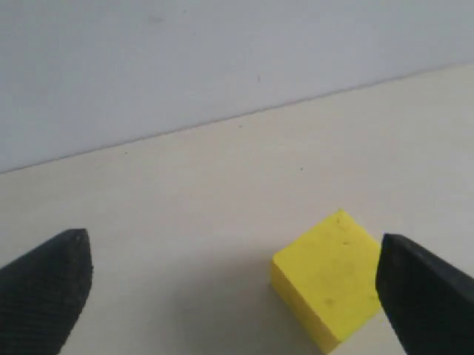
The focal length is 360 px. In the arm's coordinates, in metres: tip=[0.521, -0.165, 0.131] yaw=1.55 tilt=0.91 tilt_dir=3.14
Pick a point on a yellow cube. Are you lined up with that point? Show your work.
Yellow cube: pixel (323, 274)
Spot straight below the gripper: (243, 327)
Error right in the picture ≈ 0.047 m
Error up in the picture ≈ 0.020 m
Picture right, in the arm's axes = (cos(yaw), sin(yaw)) = (cos(1.55), sin(1.55)) = (0.021, 1.000)
Picture up, in the arm's axes = (-sin(yaw), cos(yaw)) = (-1.000, 0.021)
Move = error right * picture right + error up * picture up = 0.047 * (0.021, 1.000) + 0.020 * (-1.000, 0.021) = (-0.019, 0.047) m
Target = tip + move = (0.521, -0.165) + (-0.019, 0.047) = (0.502, -0.118) m
Distance to move = sqrt((-0.019)^2 + 0.047^2) = 0.051 m
Lined up (within 0.02 m)? 0.051 >= 0.02, so no
